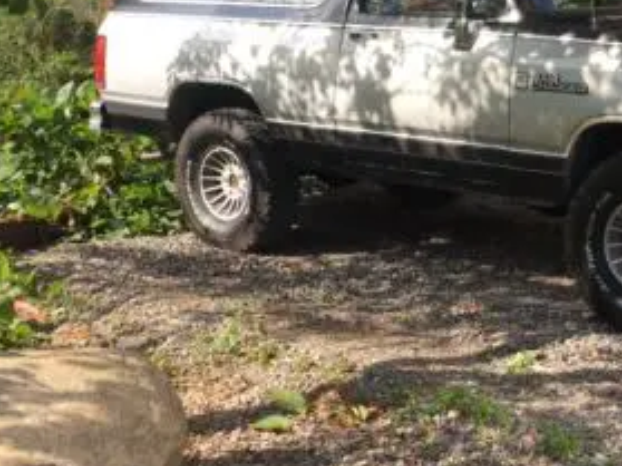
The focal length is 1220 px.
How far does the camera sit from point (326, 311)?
5.78 meters

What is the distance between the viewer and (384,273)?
21.3ft

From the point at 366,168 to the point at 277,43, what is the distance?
2.79ft

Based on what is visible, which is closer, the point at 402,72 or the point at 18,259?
the point at 402,72

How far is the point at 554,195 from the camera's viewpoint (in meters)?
5.41

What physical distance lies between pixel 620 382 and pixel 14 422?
227 centimetres

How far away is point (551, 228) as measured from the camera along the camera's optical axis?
741 cm

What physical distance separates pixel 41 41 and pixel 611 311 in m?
13.1

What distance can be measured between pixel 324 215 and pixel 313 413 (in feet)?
11.8

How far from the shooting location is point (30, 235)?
24.4ft

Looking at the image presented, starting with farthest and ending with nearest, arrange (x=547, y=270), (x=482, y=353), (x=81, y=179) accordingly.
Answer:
(x=81, y=179)
(x=547, y=270)
(x=482, y=353)

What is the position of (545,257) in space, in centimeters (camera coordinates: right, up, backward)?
(131, -14, -672)

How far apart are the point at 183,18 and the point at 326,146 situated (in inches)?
49.1

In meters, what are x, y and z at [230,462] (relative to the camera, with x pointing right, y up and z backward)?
(-0.25, -0.74, -4.05)

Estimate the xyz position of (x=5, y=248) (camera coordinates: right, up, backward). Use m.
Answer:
(-1.72, -0.08, -7.17)

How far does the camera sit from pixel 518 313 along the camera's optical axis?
563 cm

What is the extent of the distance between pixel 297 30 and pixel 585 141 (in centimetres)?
181

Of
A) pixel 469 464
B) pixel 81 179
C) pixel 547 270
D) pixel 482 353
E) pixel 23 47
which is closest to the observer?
pixel 469 464

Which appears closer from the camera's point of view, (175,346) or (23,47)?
(175,346)

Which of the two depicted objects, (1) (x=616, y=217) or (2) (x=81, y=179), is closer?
(1) (x=616, y=217)

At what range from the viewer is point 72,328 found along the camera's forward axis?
5538mm

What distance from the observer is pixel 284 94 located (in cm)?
644

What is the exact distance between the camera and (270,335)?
530cm
